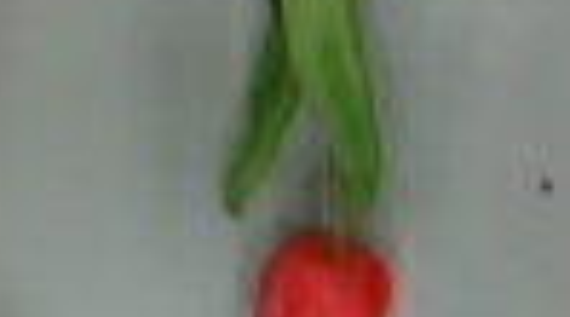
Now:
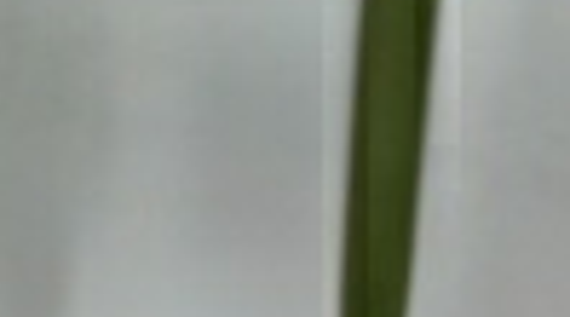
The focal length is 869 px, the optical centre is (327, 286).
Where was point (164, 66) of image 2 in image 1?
out of view
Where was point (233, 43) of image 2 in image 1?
out of view
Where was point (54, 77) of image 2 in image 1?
out of view
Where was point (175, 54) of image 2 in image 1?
out of view
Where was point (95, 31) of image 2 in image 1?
out of view
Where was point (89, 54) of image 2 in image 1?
out of view
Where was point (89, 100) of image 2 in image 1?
out of view
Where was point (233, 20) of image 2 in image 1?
out of view
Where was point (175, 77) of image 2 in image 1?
out of view
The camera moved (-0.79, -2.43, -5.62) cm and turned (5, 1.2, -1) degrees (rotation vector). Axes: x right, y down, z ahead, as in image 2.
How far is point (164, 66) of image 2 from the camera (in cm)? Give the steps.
Same point in image 1: out of view, so can't triangulate
Depth ≈ 25.8 cm
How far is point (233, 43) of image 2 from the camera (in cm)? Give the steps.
Same point in image 1: out of view, so can't triangulate
Depth ≈ 25.5 cm
